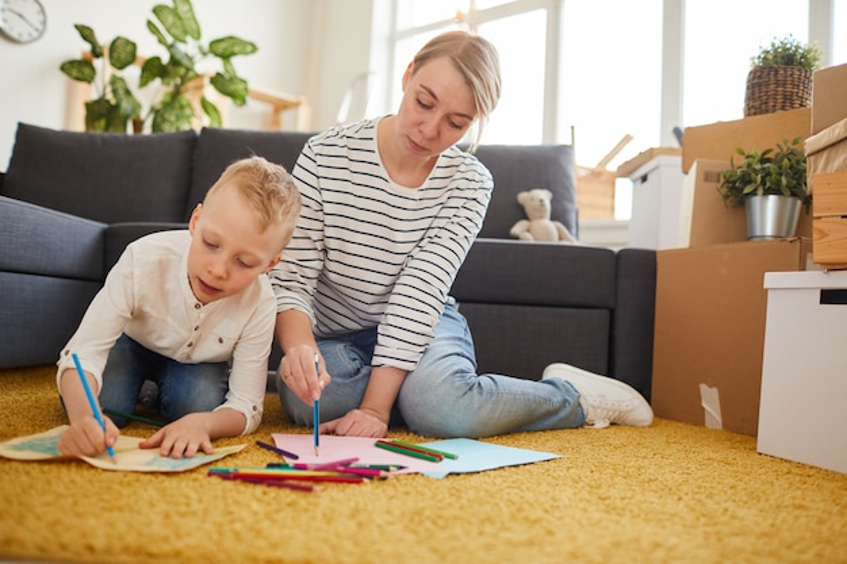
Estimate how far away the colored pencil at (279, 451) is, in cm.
86.2
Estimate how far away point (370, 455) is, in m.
0.870
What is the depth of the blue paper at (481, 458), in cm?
92.8
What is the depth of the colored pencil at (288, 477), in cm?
72.3
